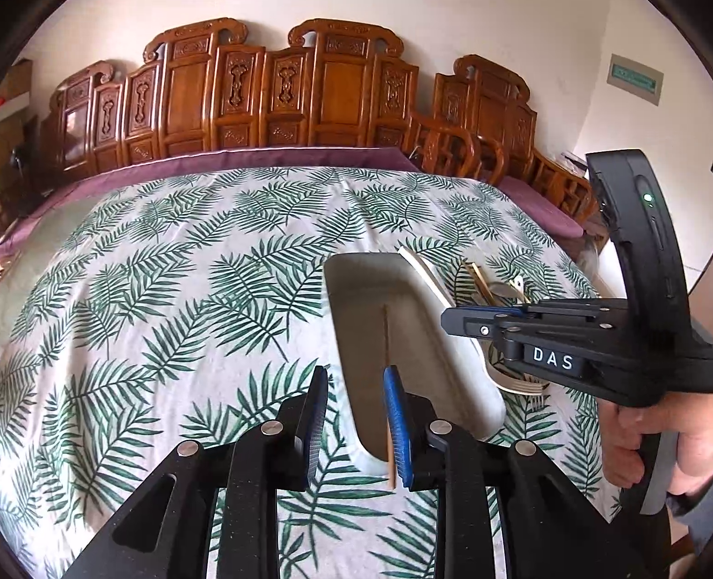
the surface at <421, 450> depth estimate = 6.9 cm
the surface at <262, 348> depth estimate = 25.8 cm
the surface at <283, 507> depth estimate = 15.6 cm
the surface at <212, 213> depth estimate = 42.5 cm
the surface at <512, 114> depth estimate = 118.5 cm
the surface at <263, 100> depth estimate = 97.5 cm
